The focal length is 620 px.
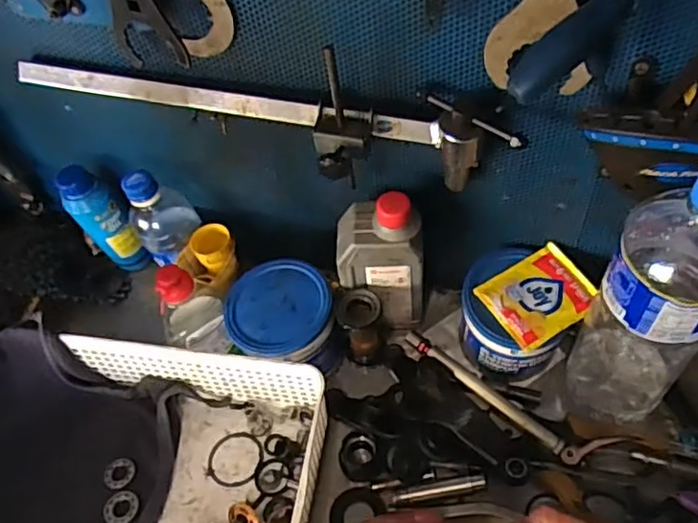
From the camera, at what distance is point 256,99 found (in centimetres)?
51.5

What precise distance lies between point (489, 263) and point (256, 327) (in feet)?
0.749

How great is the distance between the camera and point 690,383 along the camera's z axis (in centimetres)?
55.2

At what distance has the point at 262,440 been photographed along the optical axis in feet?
2.020

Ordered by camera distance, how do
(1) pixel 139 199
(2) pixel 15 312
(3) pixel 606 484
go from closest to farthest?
(3) pixel 606 484 → (1) pixel 139 199 → (2) pixel 15 312

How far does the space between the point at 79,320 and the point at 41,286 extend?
0.055 meters

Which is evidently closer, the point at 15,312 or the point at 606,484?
the point at 606,484

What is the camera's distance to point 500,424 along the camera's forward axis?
58.7cm

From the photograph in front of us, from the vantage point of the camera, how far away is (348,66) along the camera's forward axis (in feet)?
1.609

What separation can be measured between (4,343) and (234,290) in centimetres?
22.4

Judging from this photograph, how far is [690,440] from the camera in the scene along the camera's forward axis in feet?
1.881

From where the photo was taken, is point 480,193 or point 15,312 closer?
point 480,193

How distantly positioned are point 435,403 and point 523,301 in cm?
12.9

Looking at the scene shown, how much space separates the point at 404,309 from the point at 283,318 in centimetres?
12.6

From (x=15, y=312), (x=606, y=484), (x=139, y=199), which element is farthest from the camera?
(x=15, y=312)

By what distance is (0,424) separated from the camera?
595 mm

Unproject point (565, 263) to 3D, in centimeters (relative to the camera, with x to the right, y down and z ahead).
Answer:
(20.7, 0.2, 58.3)

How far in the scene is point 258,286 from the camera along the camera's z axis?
612 millimetres

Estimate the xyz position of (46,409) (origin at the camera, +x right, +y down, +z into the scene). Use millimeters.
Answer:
(-291, 143, 620)

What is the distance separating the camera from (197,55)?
1.664 ft

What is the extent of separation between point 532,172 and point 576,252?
10.2 centimetres

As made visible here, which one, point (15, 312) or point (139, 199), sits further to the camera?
point (15, 312)

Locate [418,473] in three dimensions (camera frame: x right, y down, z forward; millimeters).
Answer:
(64, 194, 565)
